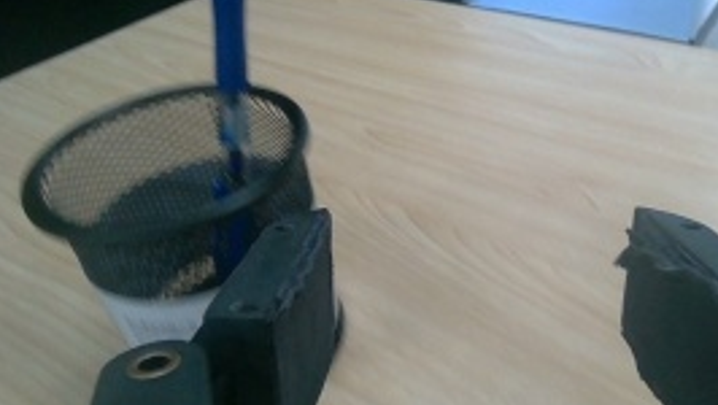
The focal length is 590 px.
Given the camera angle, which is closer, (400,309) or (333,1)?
(400,309)

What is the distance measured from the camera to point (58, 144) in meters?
0.210

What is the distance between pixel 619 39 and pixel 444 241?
26.9 cm

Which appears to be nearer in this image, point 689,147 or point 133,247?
point 133,247

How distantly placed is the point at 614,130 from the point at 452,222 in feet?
0.425

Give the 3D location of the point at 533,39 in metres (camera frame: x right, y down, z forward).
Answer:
(0.141, -0.132, 0.464)

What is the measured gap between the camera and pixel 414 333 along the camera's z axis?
248mm

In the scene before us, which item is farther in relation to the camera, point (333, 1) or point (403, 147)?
point (333, 1)

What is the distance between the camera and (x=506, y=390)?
0.721ft

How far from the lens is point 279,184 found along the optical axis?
0.619 ft

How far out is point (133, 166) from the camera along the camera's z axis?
0.751 feet

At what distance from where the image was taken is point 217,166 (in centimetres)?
24.2

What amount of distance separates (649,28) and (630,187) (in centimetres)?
161.7

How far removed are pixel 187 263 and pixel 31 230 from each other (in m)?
0.210

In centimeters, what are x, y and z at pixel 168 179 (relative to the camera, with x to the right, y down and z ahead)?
(-7.2, -0.9, 23.5)

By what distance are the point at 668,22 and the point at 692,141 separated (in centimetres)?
155.0

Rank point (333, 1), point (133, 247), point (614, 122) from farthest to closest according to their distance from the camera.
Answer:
point (333, 1)
point (614, 122)
point (133, 247)

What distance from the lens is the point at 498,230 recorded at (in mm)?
291

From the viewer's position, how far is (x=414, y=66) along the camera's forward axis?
1.473 feet

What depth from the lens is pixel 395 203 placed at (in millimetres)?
320

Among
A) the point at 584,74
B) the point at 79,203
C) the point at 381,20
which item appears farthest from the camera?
the point at 381,20

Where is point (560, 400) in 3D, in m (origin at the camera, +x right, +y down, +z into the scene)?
(0.076, 0.075, 0.212)

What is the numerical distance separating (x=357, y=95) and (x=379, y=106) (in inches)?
0.93
